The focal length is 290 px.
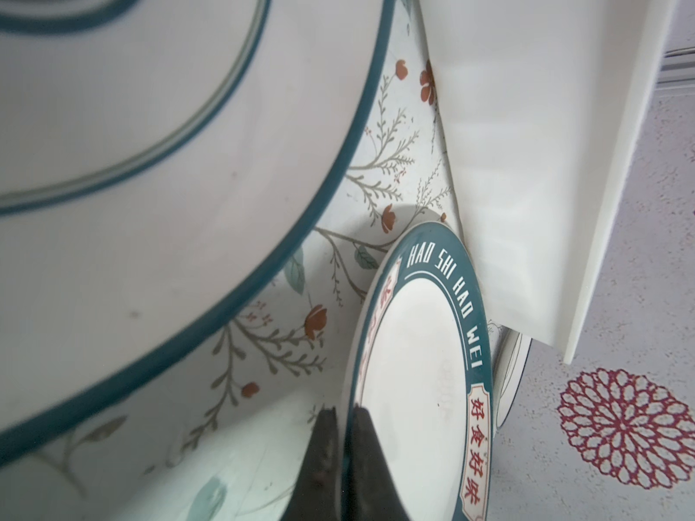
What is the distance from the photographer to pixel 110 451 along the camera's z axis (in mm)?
61

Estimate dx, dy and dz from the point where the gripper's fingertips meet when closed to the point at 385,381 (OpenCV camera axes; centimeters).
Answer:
(1.8, 0.3, 4.1)

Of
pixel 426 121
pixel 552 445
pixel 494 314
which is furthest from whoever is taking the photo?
pixel 552 445

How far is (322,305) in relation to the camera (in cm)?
9.8

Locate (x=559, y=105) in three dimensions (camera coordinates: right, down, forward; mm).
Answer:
(70, -48, 96)

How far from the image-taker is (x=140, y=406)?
6.3cm

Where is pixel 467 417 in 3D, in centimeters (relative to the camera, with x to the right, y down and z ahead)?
(9.0, 11.2, 22.1)

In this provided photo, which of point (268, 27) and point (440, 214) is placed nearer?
point (268, 27)

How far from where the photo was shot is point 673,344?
0.45 m

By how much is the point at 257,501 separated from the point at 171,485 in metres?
0.03

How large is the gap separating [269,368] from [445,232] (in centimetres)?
11.2

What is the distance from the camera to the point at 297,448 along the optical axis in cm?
10.1

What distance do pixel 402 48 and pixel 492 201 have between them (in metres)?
0.08

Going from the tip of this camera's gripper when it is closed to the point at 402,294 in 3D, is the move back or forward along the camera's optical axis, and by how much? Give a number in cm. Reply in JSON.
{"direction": "forward", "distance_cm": 4.6}

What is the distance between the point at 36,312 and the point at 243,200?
40 millimetres

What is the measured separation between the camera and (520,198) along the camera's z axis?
0.14m

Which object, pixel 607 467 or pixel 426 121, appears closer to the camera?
pixel 426 121

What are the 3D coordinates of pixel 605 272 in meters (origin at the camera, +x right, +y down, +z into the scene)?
(0.450, 0.020, 0.508)

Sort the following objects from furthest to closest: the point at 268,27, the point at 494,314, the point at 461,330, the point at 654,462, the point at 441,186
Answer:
the point at 654,462, the point at 494,314, the point at 461,330, the point at 441,186, the point at 268,27

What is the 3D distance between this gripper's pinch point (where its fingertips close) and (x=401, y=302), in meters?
0.06

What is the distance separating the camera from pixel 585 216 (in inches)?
4.54

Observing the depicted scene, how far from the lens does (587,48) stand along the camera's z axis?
8.0 cm

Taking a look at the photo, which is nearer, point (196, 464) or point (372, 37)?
point (196, 464)

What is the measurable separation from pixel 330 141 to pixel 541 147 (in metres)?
0.08

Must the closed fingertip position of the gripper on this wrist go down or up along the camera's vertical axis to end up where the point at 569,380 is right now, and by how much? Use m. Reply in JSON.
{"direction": "down", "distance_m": 0.154}

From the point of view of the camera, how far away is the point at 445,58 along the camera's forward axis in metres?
0.12

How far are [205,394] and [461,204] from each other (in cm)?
15.9
